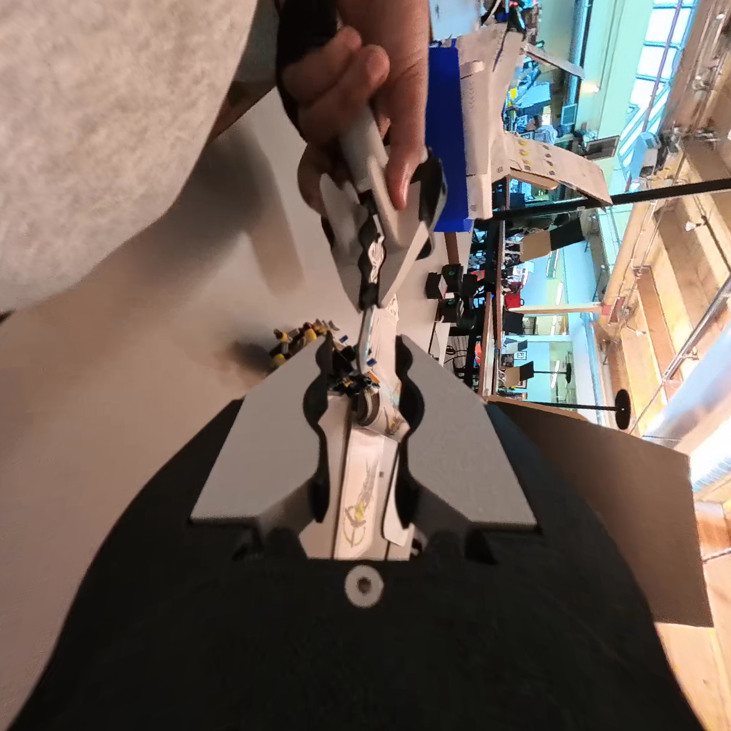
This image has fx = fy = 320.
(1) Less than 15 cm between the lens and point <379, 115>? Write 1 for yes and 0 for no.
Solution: 0
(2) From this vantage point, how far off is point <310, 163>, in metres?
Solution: Point <310, 163> sits about 0.21 m away.
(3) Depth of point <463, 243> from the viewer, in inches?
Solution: 43 in from the camera.
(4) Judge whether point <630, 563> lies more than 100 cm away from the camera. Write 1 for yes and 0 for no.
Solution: 0
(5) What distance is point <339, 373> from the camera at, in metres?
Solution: It's about 0.24 m away.
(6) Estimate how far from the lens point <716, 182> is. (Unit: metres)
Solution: It's about 1.34 m away.
